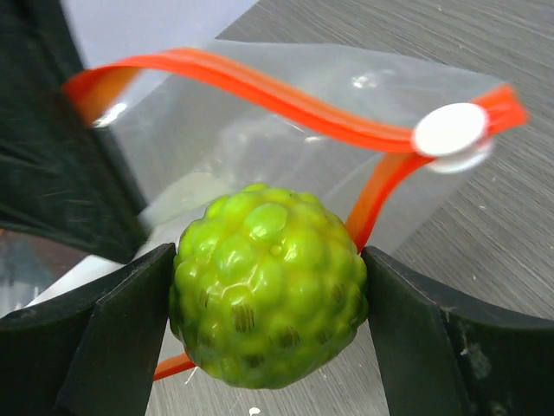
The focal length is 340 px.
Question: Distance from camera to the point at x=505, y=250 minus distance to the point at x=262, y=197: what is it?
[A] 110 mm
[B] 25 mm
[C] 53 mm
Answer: A

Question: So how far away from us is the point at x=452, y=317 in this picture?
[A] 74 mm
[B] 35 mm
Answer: A

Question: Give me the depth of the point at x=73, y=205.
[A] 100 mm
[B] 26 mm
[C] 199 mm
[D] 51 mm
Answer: A

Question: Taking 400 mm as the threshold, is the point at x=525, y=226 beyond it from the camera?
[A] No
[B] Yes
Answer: A

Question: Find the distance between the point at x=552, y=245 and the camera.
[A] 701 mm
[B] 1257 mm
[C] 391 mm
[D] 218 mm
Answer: D

